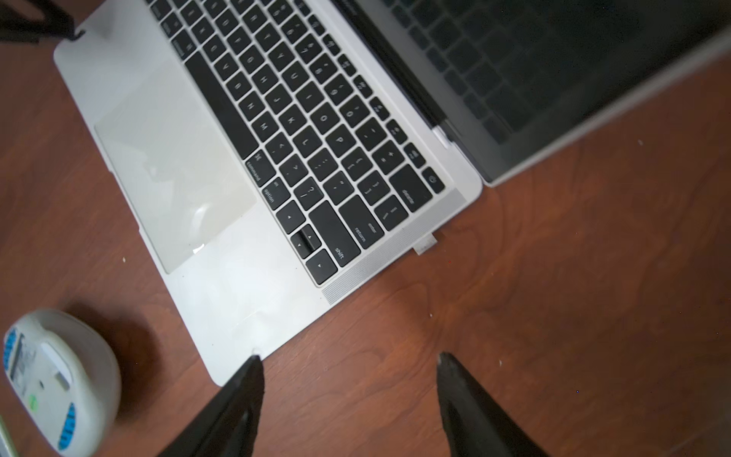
How much distance separates the camera from the spot at pixel (76, 215)? [cm]
Answer: about 21.9 cm
Find out if the white oval mouse @ (59, 380) is farther than 30 cm from the camera
Answer yes or no.
Answer: no
Depth estimate for the spot at pixel (490, 63), please. [cm]
Answer: about 16.4 cm
